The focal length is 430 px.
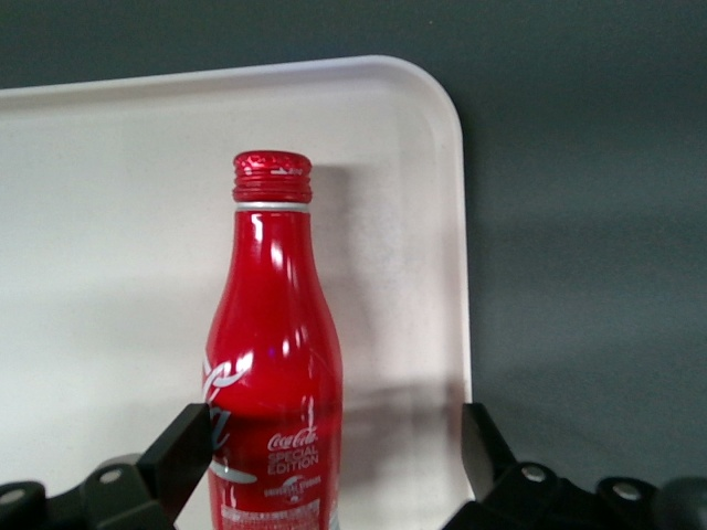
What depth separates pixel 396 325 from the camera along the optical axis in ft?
0.618

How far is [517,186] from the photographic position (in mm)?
183

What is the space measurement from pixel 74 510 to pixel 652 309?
213 mm

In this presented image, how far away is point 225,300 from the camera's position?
0.148 metres

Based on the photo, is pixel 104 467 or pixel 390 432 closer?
pixel 104 467

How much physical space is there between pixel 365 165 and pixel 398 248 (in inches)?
1.54

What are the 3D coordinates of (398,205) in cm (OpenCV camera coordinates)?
(1.7, -2.6, 18.4)

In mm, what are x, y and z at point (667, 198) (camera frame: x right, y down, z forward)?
(131, -29, 179)

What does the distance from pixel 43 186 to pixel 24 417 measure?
0.112m

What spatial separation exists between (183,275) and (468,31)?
164 mm

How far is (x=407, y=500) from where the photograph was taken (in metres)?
0.194

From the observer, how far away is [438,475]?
0.192m

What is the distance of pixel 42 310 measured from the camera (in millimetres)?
199

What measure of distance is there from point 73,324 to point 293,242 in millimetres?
128

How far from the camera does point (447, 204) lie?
18.1 centimetres

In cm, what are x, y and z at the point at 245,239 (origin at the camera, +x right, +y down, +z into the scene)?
(-3.9, -0.9, 14.6)

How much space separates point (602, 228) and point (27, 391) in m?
0.276

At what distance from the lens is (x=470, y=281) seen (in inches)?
7.38

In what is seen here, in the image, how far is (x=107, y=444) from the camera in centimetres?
20.2

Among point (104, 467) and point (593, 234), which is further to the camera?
point (593, 234)
